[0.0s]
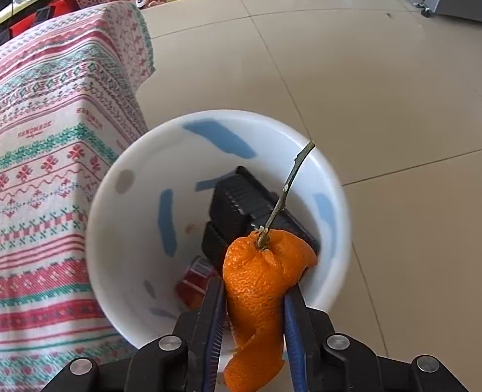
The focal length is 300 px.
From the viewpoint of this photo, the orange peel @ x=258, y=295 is 0.11 meters away.
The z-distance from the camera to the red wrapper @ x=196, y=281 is 0.31 meters.
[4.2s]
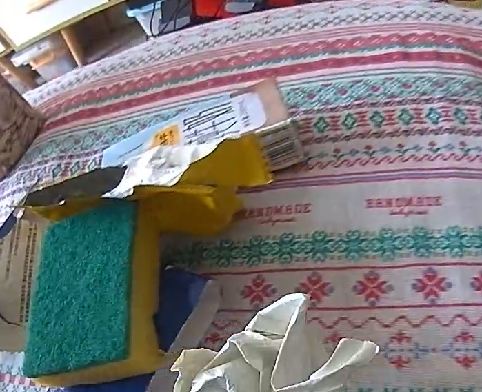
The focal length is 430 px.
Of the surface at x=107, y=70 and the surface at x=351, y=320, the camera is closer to the surface at x=351, y=320.
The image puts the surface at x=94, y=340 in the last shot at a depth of 0.16 meters.
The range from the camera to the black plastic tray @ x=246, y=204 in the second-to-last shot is 0.26 meters.
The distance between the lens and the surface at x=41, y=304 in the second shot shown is 0.18 meters.
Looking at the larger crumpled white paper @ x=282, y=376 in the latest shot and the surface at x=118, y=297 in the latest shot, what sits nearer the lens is the larger crumpled white paper @ x=282, y=376 in the latest shot.
